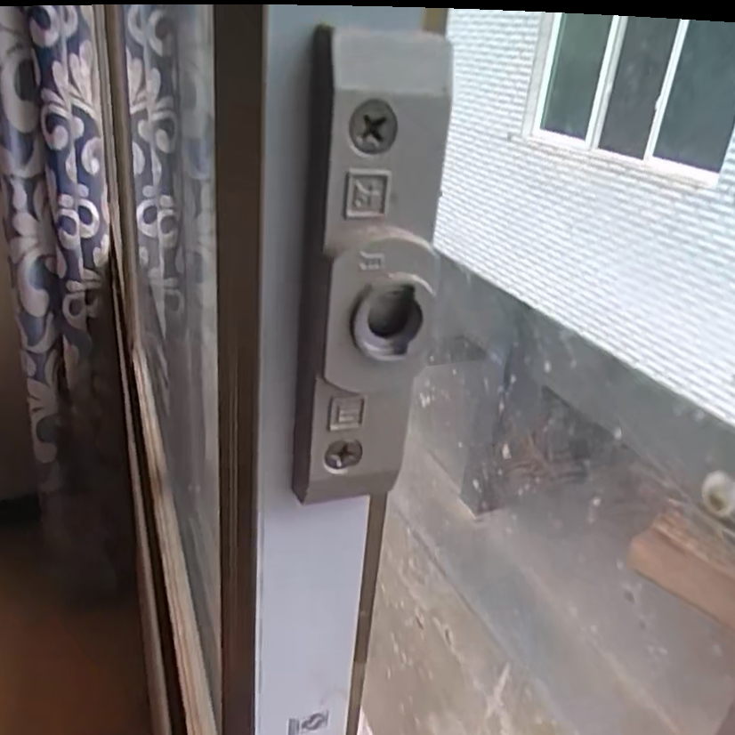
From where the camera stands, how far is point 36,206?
132.9 cm

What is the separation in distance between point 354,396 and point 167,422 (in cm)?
102.1

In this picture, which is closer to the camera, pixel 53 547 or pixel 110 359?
pixel 110 359

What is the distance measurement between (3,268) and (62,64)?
17.19 inches

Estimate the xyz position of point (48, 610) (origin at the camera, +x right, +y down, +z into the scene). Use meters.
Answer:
(-0.807, 0.615, 1.701)

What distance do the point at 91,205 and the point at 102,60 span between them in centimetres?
29.4

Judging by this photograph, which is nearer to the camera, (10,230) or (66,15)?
(66,15)

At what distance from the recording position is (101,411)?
153.3cm

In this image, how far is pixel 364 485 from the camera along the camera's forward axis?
140 mm

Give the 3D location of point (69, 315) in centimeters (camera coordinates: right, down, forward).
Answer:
(-63.8, -11.2, 144.3)

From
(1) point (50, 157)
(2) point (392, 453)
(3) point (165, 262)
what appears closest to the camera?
(2) point (392, 453)

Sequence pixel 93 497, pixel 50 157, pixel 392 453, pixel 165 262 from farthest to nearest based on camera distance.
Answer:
pixel 93 497 > pixel 165 262 > pixel 50 157 > pixel 392 453

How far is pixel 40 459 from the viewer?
5.375 feet

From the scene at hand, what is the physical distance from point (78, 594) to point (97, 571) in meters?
0.086

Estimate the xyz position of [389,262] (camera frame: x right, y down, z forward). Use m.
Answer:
(0.004, -0.018, 0.112)

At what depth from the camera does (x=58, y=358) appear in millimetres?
1485

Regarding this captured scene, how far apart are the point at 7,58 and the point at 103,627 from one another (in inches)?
49.91

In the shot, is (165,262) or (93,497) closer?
(165,262)

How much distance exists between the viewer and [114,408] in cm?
153.1

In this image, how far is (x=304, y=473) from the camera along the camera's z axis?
0.436 feet

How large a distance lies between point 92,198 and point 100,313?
9.61 inches

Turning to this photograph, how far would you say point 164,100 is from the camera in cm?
124.4

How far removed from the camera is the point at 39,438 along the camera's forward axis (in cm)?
160.2
